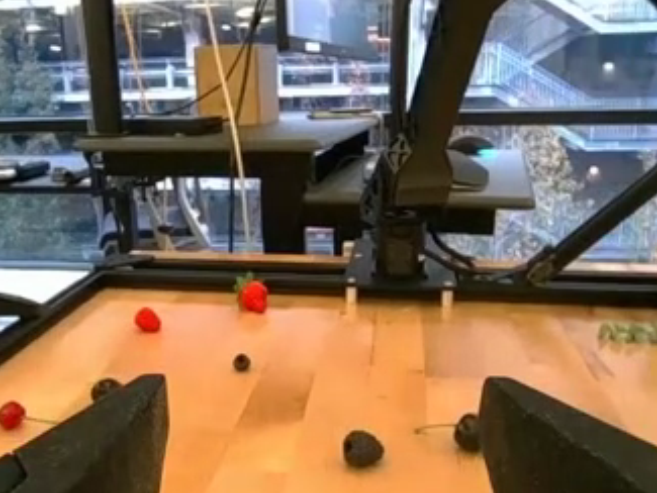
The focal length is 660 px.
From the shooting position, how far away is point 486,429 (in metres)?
0.105

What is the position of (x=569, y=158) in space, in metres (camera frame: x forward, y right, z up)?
(3.013, 1.047, 0.379)

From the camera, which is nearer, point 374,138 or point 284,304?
point 284,304

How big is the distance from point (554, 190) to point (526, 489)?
10.222ft

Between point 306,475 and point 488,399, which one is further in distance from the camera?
point 306,475

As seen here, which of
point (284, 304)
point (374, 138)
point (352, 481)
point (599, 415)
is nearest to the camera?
point (352, 481)

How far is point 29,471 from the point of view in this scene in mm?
66

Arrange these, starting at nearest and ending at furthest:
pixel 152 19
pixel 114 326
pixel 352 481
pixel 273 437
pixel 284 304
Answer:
pixel 352 481 < pixel 273 437 < pixel 114 326 < pixel 284 304 < pixel 152 19

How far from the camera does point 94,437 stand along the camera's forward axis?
0.076 meters

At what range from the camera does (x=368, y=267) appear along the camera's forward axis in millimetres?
797

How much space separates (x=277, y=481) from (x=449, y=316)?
346 mm

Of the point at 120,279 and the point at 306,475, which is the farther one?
the point at 120,279

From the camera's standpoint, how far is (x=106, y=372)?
21.75 inches

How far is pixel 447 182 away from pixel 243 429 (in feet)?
1.187

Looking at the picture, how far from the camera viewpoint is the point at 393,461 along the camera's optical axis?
434mm

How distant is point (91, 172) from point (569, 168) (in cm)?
236.8

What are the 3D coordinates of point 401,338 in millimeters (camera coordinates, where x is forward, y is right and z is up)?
(645, 70, -91)

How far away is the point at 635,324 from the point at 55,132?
2.892 m

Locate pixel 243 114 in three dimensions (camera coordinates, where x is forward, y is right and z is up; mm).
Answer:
(1203, -157, 239)

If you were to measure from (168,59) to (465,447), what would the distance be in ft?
8.857

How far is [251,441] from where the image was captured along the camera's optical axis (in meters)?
0.454

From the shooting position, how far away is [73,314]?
2.255 feet

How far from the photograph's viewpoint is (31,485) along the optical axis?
63 millimetres
